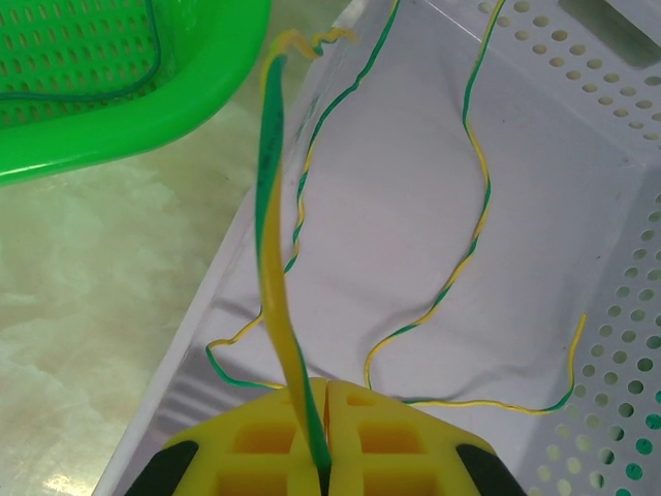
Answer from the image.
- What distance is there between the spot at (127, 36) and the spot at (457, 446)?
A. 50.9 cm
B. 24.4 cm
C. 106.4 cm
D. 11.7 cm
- B. 24.4 cm
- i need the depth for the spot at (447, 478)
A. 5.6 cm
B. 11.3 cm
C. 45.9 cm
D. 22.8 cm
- A. 5.6 cm
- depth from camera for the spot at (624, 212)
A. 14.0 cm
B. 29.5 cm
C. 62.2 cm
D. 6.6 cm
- B. 29.5 cm
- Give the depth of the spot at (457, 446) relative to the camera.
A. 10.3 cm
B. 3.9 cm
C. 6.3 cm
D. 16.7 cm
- C. 6.3 cm
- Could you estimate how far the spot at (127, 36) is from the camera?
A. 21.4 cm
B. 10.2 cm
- A. 21.4 cm
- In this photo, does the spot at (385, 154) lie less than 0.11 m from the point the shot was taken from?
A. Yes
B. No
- B. No
